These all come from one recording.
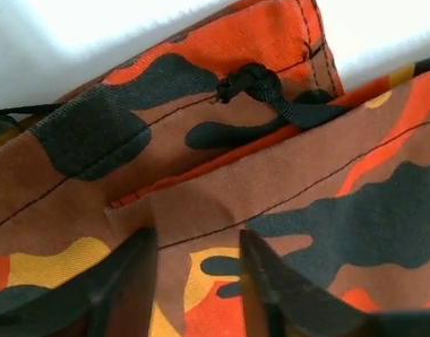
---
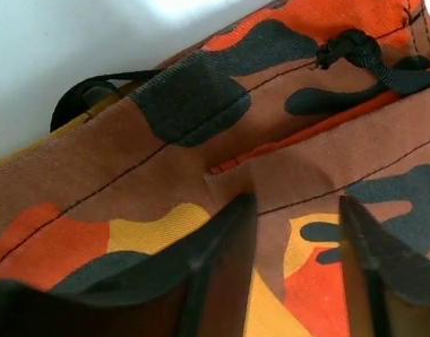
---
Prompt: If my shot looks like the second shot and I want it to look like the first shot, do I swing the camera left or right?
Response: right

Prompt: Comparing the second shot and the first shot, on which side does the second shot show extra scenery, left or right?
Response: left

